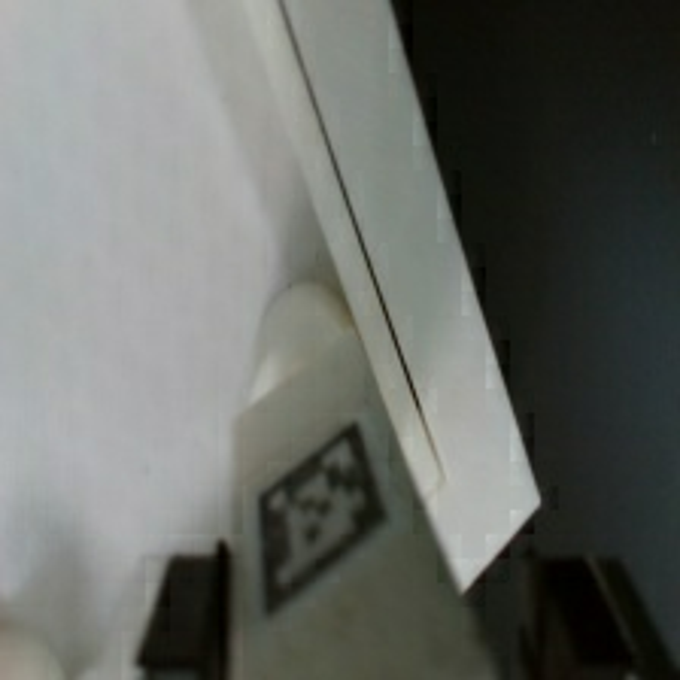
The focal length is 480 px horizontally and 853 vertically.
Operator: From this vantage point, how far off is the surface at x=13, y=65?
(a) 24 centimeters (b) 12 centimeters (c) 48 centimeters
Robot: (b)
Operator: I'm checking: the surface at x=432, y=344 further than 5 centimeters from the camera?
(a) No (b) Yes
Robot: (b)
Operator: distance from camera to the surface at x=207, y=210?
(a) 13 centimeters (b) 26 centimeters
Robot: (a)
